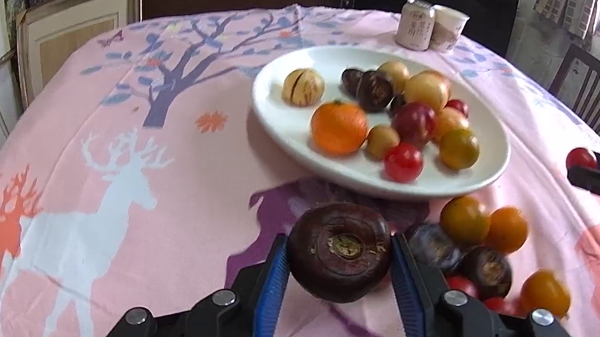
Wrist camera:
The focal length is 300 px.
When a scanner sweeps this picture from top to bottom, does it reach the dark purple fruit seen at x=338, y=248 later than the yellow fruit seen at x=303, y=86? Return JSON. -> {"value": "yes"}
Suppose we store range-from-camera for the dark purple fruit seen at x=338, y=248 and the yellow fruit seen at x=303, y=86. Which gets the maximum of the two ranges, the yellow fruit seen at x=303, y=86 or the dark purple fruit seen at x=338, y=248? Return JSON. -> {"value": "the yellow fruit"}
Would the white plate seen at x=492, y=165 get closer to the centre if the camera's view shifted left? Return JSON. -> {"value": "no"}
